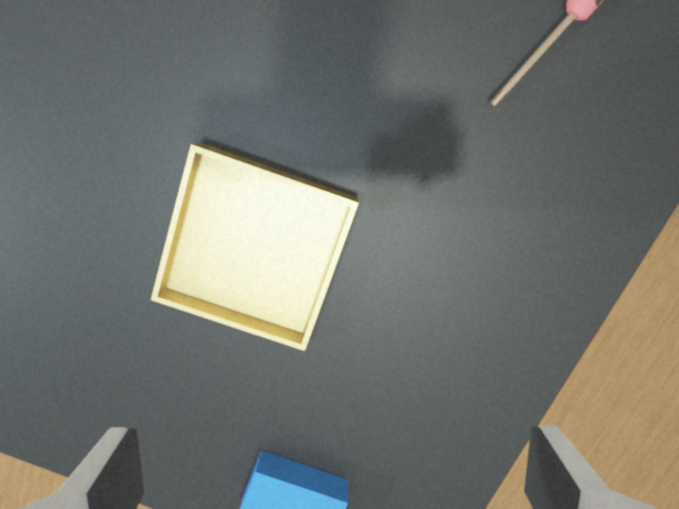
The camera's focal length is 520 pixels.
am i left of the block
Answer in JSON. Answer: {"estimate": false}
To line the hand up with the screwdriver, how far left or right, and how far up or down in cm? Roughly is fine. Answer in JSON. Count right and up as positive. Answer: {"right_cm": 14, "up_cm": 15}
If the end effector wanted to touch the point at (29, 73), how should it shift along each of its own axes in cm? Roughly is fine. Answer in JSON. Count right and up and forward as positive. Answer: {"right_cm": -20, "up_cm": 11, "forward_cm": 24}
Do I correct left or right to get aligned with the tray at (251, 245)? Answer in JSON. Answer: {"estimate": "left"}
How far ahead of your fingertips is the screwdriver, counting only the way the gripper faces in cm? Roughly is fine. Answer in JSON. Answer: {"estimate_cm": 21}
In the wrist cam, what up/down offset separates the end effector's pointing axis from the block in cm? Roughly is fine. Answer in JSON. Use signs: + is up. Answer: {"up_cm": -18}
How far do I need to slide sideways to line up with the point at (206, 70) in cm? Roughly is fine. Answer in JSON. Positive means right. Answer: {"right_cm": -8}
